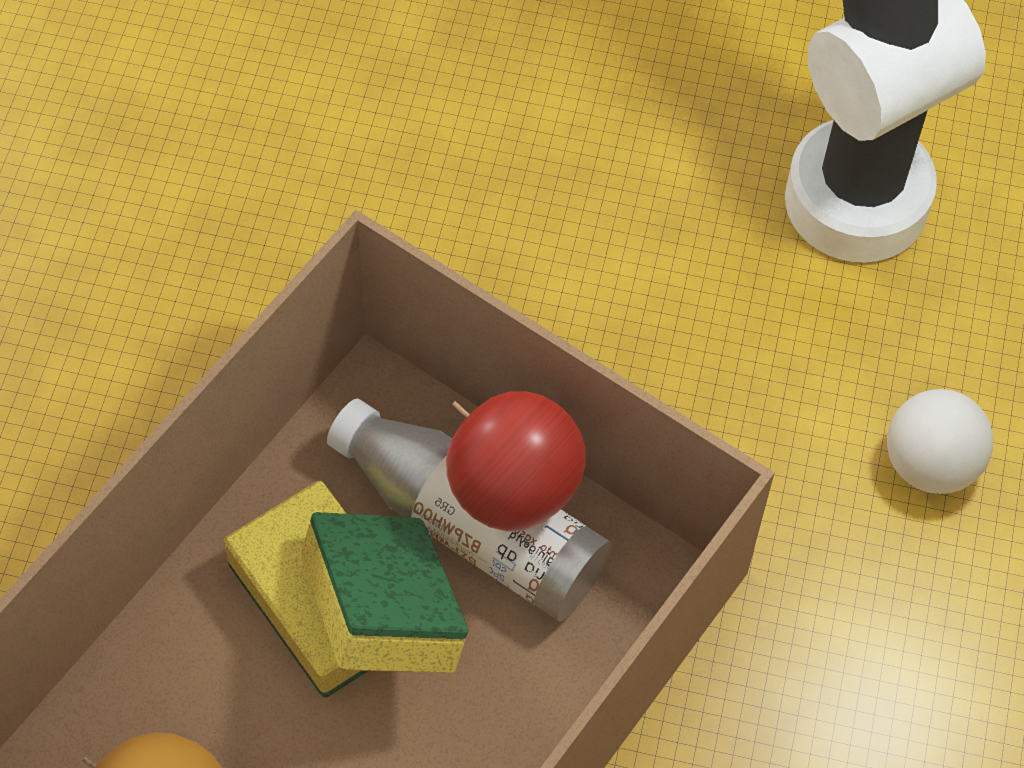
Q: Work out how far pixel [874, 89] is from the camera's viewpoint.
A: 118.0 centimetres, roughly.
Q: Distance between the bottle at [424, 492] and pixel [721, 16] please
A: It's about 39.8 centimetres.
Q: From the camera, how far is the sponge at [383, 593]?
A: Roughly 112.6 centimetres from the viewpoint.
